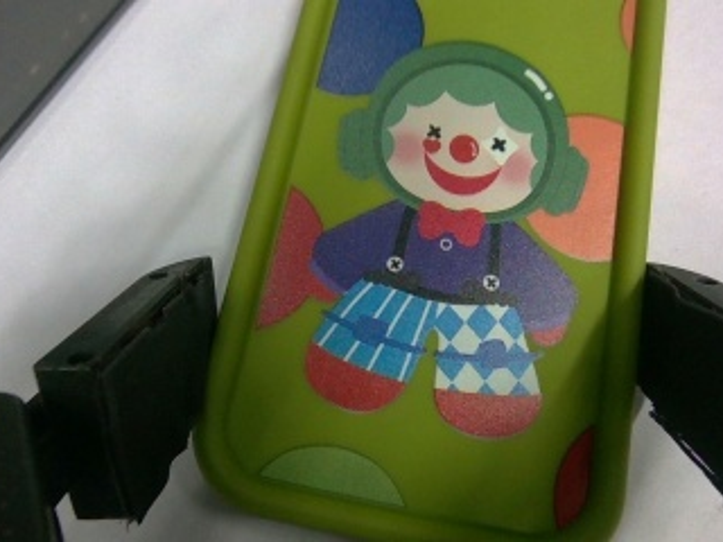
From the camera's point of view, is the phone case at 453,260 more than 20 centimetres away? no
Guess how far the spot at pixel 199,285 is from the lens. 8.2 centimetres
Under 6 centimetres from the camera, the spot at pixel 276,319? no
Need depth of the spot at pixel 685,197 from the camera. 10.4 centimetres
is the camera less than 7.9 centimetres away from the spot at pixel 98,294 no
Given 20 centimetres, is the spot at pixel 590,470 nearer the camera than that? yes
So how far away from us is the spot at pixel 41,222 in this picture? 10.6 centimetres
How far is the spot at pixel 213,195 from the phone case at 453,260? 5.5 centimetres
